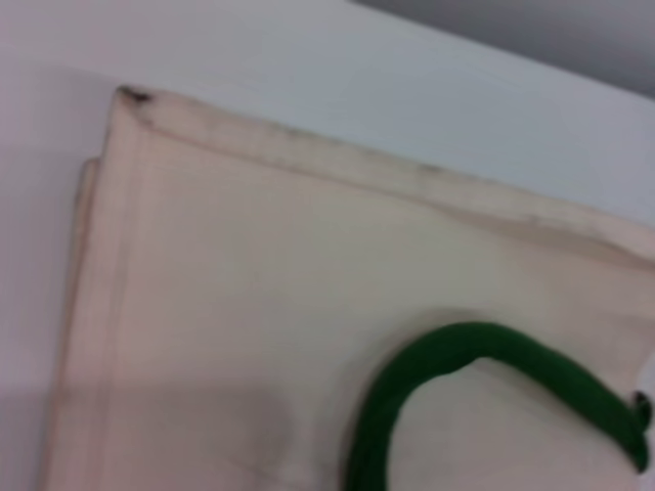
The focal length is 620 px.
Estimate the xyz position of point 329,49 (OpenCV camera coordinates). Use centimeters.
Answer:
(0.4, -10.3, 32.3)

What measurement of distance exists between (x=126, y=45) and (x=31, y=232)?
90 millimetres

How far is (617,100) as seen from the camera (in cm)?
41.6

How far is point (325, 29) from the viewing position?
323 mm

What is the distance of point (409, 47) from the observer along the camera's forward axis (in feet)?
1.130

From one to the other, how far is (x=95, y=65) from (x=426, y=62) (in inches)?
6.95

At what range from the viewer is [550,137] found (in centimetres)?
38.2

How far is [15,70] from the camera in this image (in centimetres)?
25.4

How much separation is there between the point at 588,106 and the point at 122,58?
0.288 m

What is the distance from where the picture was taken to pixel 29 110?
25.4 centimetres

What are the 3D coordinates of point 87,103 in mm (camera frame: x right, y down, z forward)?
(-98, -61, 265)

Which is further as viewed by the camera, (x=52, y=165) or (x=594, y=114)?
(x=594, y=114)

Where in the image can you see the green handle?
(450, 358)

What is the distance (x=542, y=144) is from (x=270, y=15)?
7.11 inches

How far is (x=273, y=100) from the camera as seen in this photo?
306 millimetres

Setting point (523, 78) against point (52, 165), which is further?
point (523, 78)

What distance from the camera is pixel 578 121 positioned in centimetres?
39.5
